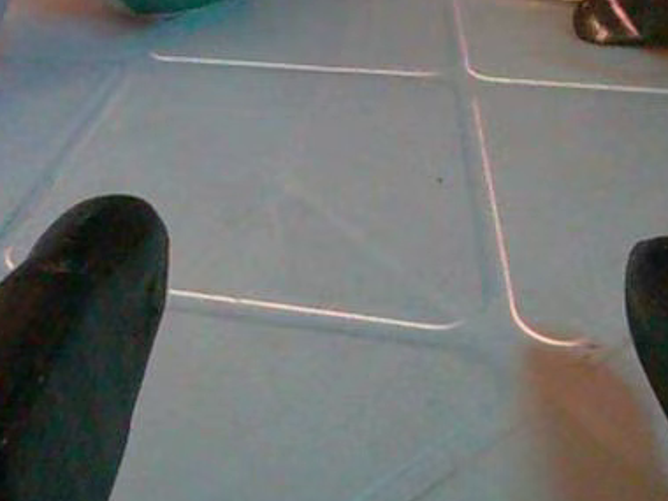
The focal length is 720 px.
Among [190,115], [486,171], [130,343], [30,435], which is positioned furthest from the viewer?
[190,115]

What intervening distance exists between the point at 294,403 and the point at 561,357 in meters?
0.045

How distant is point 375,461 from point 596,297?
0.173 feet

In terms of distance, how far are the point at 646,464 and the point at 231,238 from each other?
3.46 inches

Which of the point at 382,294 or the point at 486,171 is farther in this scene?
the point at 486,171

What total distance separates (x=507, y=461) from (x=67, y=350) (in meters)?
0.067

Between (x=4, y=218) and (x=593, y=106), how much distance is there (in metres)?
0.148

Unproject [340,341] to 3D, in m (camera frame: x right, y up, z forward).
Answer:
(0.001, -0.016, 0.126)

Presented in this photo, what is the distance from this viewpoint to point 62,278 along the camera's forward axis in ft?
0.247

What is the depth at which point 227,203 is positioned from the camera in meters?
0.161

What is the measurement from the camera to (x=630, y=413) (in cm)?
11.1

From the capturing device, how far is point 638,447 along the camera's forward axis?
0.348ft

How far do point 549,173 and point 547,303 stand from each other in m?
0.043

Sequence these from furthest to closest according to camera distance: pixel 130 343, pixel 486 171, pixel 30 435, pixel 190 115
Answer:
pixel 190 115, pixel 486 171, pixel 130 343, pixel 30 435

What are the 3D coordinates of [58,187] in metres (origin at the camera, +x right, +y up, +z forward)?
(-0.066, 0.015, 0.171)

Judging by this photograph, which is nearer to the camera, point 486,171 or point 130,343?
point 130,343

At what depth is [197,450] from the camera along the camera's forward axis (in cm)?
11.0

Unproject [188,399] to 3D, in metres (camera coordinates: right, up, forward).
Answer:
(-0.023, -0.024, 0.118)

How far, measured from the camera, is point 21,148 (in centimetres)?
18.8

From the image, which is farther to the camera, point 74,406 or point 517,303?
point 517,303

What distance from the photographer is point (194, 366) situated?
0.405 feet

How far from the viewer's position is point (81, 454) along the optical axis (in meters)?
0.073

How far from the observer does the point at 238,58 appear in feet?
0.738
